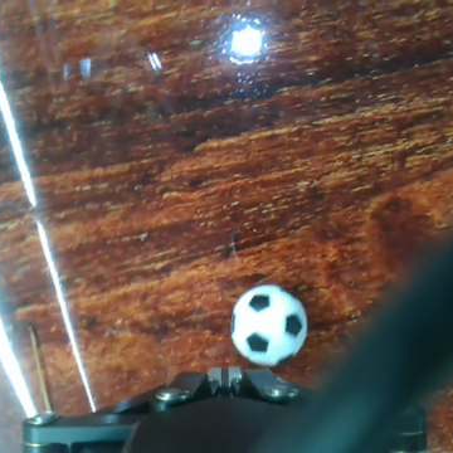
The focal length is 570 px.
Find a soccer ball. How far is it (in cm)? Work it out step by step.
Location: (269, 316)
Endpoints: (232, 325), (306, 325)
Size in the image = 306 - 232 = 74 px
Real size: about 3.4 cm
Depth = focal length * real size / size in the image = 570 * 3.4 / 74 = 26.2 cm
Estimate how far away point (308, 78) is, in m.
0.29
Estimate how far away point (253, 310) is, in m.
0.26
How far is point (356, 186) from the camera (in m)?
0.29
